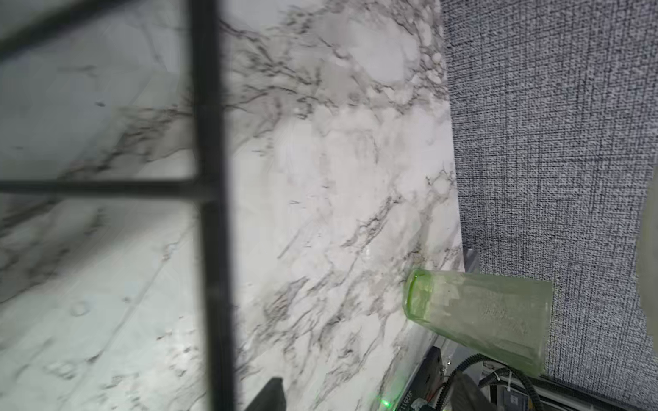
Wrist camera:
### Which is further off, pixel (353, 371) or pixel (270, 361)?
Pixel (353, 371)

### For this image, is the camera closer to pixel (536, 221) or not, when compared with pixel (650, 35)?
No

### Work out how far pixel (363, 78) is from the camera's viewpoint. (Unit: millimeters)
246mm

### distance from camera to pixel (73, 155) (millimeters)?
125mm

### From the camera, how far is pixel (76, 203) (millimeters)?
126mm

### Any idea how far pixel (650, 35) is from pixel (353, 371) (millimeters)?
449mm

